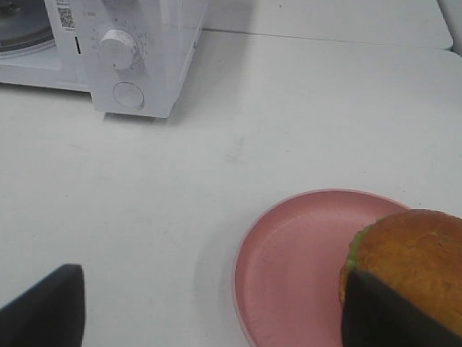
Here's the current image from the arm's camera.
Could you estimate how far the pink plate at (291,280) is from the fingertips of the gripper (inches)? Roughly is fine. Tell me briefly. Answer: Close to 11 inches.
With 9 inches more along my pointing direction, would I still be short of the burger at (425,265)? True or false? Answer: false
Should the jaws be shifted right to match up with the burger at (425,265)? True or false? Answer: true
